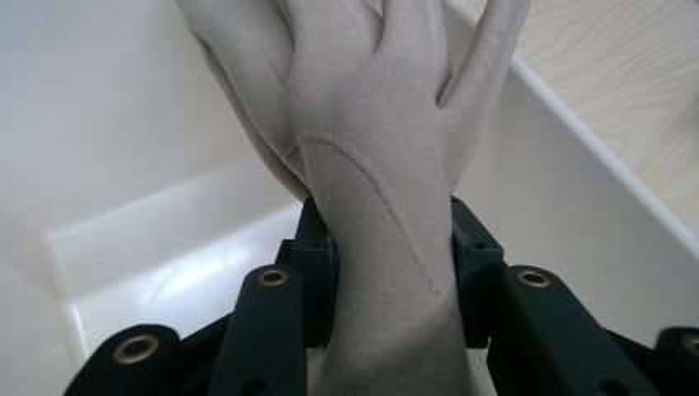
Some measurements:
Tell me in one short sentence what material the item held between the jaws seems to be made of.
It seems to be made of a soft, suede-like fabric.
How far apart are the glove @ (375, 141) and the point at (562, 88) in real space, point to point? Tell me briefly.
Somewhere around 353 millimetres.
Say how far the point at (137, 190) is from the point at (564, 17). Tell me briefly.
Roughly 471 millimetres.
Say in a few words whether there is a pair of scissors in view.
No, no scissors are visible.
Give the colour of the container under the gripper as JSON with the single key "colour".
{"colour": "white"}
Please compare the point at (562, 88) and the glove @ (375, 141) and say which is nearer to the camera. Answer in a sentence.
The glove @ (375, 141) is nearer.
